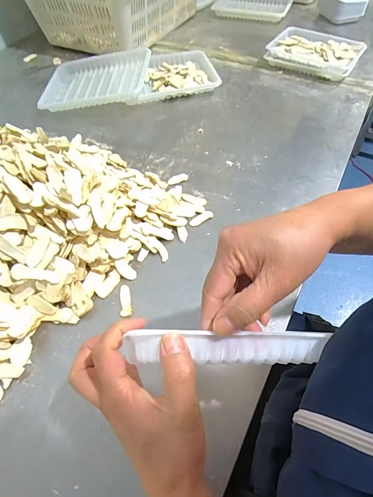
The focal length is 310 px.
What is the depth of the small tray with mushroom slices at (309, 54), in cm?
86.4
